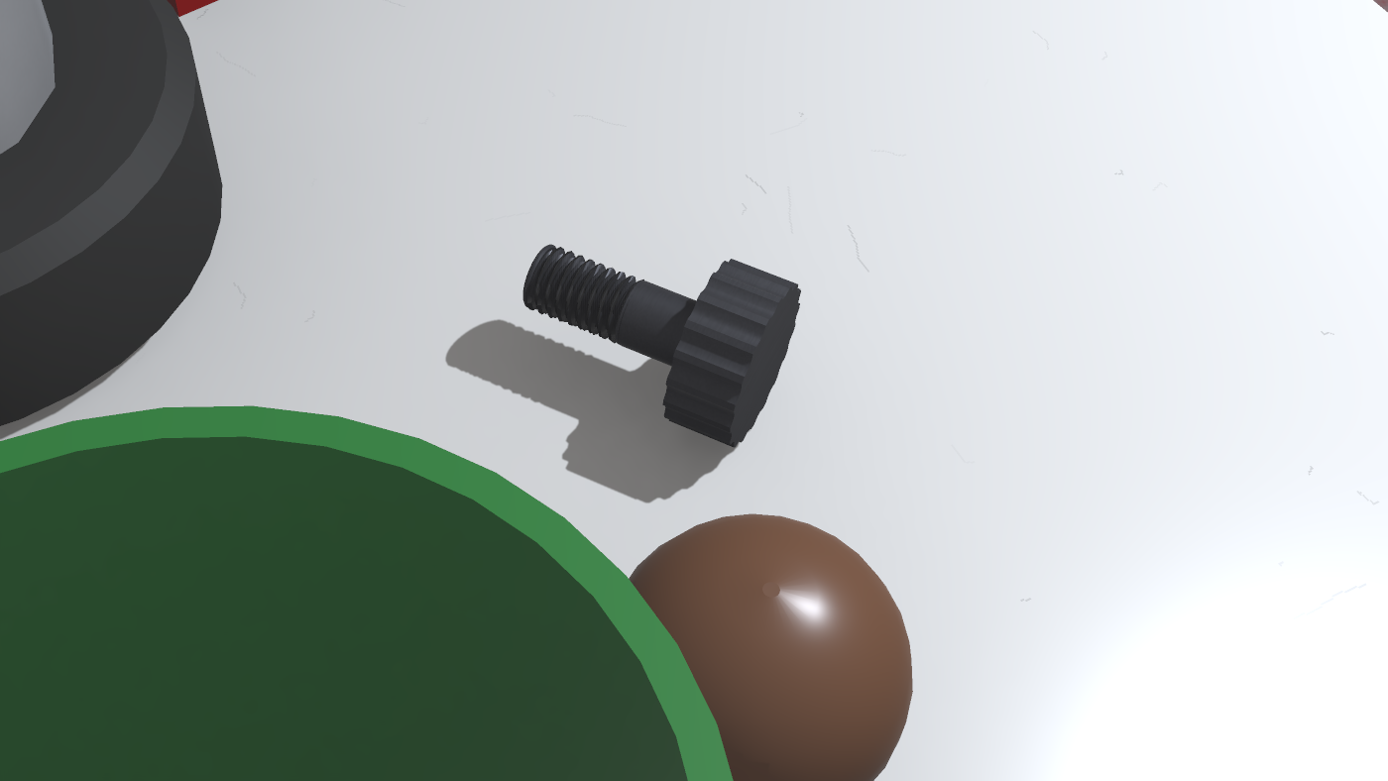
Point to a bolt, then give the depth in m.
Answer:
(683, 333), 0.245 m

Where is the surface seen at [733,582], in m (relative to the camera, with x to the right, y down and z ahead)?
(0.005, 0.024, 0.197)

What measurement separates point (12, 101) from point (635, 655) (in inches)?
7.04

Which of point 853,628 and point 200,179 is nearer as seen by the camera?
point 853,628

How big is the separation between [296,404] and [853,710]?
11.6 cm

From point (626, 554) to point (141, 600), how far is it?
12.2cm

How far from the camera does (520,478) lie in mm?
256

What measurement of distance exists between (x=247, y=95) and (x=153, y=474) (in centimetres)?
20.3

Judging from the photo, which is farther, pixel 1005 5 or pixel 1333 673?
pixel 1005 5

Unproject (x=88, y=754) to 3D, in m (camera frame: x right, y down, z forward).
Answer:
(-0.055, 0.033, 0.142)

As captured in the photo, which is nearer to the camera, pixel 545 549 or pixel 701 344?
pixel 545 549

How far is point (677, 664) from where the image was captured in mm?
110

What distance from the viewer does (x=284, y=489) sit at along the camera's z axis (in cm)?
12.4

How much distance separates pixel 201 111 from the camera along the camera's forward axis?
269mm

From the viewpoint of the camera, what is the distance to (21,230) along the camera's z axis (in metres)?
0.23

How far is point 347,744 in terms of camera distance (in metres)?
0.15

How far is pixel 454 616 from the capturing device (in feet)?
0.42

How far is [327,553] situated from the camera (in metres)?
0.13
